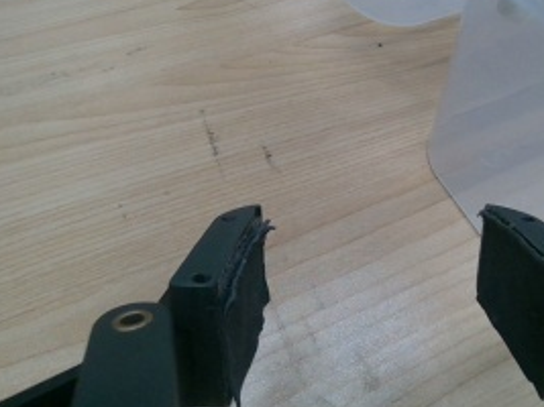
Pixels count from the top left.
Depth of pixel (453, 131) from the viewer, in metres? Pixel (453, 131) sits about 0.161 metres away.
Pixel (377, 306) or pixel (512, 220), which one's closer? Pixel (512, 220), it seems.
If I drew a straight line from pixel (96, 230) to pixel (274, 363), how long would it be, in metres? Around 0.088 metres.
Estimate depth: pixel (500, 151). [metres] Roughly 0.139 metres.
